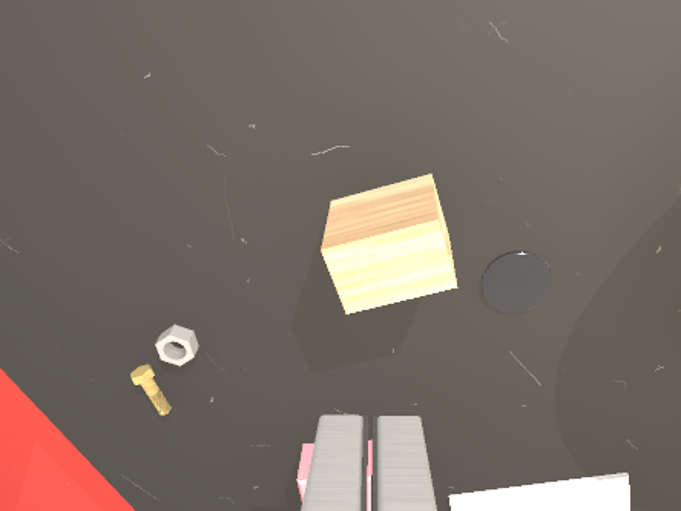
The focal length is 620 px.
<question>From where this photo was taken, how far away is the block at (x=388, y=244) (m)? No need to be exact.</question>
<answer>0.17 m</answer>
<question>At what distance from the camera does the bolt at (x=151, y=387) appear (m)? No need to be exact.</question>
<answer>0.25 m</answer>
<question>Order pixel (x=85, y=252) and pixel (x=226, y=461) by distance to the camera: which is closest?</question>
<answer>pixel (x=85, y=252)</answer>
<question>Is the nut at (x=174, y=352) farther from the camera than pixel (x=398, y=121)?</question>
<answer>yes</answer>
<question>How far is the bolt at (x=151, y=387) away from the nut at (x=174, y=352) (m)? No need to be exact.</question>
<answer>0.02 m</answer>
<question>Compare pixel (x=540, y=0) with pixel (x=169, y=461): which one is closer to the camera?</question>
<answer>pixel (x=540, y=0)</answer>
